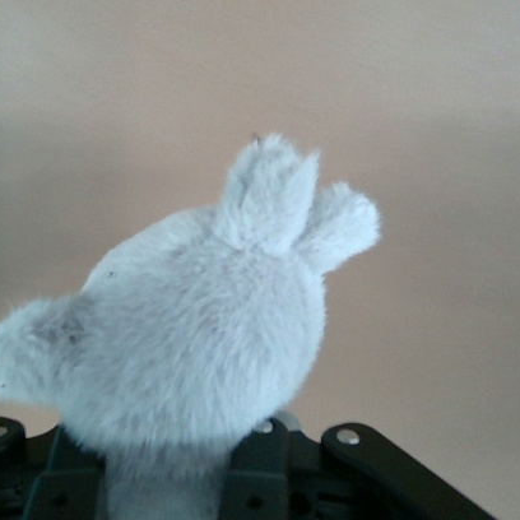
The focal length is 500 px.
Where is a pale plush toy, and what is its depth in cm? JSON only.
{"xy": [186, 338], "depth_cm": 10.6}
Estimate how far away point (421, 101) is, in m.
0.330
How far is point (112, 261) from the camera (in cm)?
11.9
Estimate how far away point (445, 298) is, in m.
0.366
